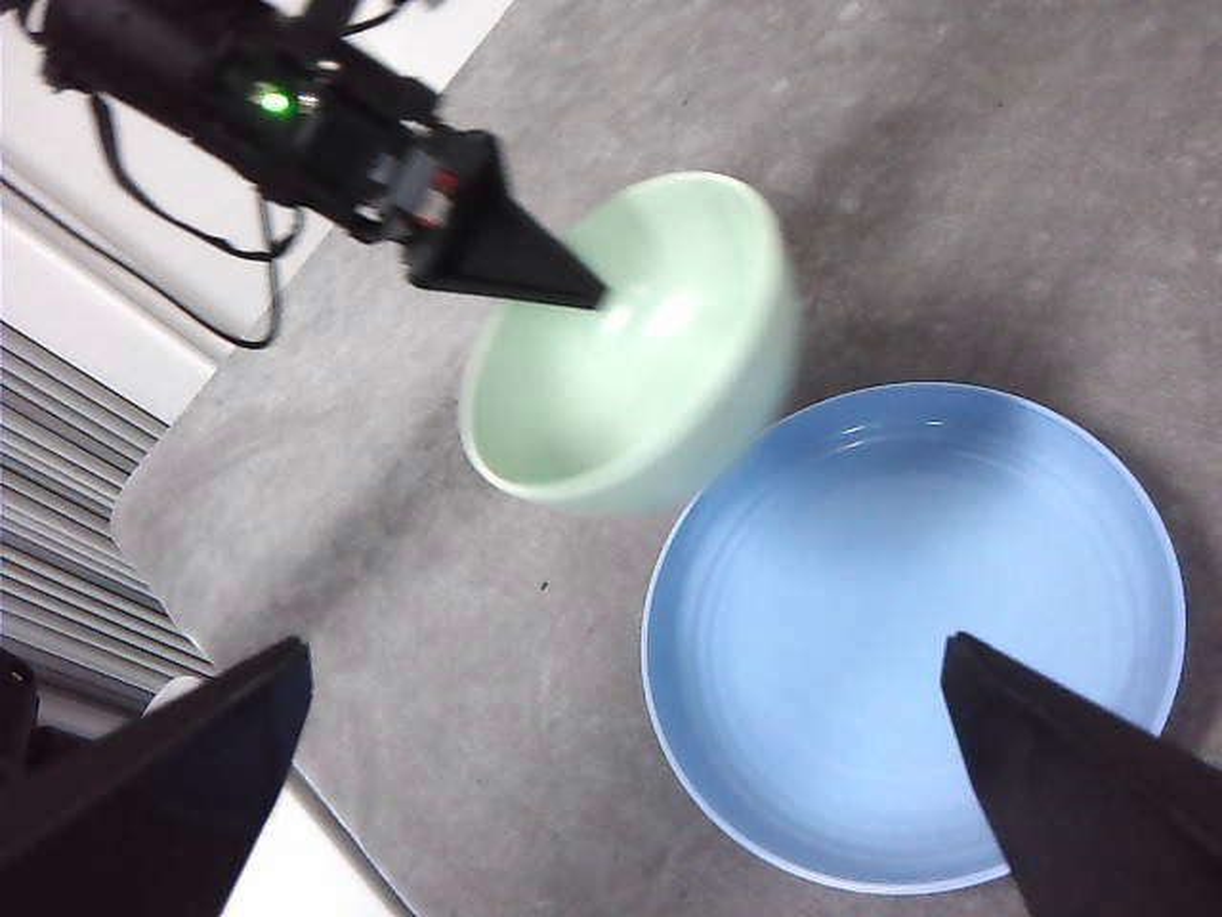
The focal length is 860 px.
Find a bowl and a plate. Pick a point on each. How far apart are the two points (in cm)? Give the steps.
Bowl: pixel (631, 352), depth ~ 39.6 cm
Plate: pixel (917, 633), depth ~ 33.1 cm
Gap across the image ~ 15.9 cm
Depth gap = 39.6 - 33.1 = 6.5 cm
Distance = sqrt(gap across the image**2 + depth gap**2) = sqrt(15.9**2 + 6.5**2) = 17.2 cm
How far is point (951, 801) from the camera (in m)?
0.30
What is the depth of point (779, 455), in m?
0.39
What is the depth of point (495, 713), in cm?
42.0
